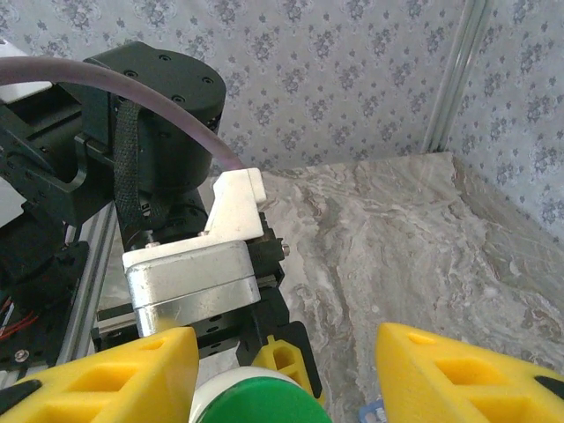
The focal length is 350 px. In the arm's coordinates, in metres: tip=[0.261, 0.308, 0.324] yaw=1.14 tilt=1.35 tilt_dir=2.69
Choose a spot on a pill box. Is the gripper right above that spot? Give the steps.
Pill box: at (374, 411)
Going straight down, the gripper lands: below the image
Error right in the image ≈ 0.103 m
Error up in the image ≈ 0.095 m
Image right, in the arm's axes = (cos(yaw), sin(yaw)) = (cos(1.14), sin(1.14)) = (0.418, 0.909)
Image up, in the arm's axes = (-sin(yaw), cos(yaw)) = (-0.909, 0.418)
Move = error right · image right + error up · image up = 0.103 · (0.418, 0.909) + 0.095 · (-0.909, 0.418) = (-0.043, 0.133) m
Target = tip + move = (0.261, 0.308) + (-0.043, 0.133) = (0.218, 0.441) m
Distance to move = √((-0.043)² + 0.133²) = 0.140 m
Lined up (within 0.02 m)? 0.140 ≥ 0.02, so no
